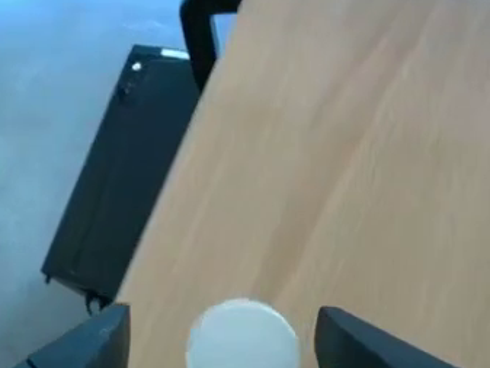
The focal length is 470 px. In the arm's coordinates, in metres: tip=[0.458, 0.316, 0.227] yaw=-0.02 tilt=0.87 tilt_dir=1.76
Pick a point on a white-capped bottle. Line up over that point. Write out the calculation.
White-capped bottle: pixel (243, 360)
Going straight down, the gripper lands at: (227, 329)
Error right in the picture ≈ 0.004 m
Error up in the picture ≈ -0.007 m
Picture right, in the arm's axes = (cos(yaw), sin(yaw)) = (cos(-0.02), sin(-0.02)) = (1.000, -0.020)
Picture up, in the arm's axes = (-sin(yaw), cos(yaw)) = (0.020, 1.000)
Move = error right · picture right + error up · picture up = 0.004 · (1.000, -0.020) + (-0.007) · (0.020, 1.000) = (0.004, -0.007) m
New position = tip + move = (0.458, 0.316) + (0.004, -0.007) = (0.462, 0.309) m
Length of the move = √(0.004² + (-0.007)²) = 0.008 m
Lined up before moving (within 0.02 m)? 0.008 < 0.02, so yes
